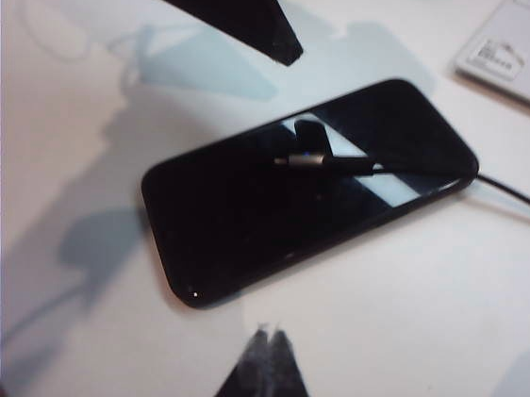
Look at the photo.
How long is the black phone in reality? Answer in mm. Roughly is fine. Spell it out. One hundred sixty-two millimetres.
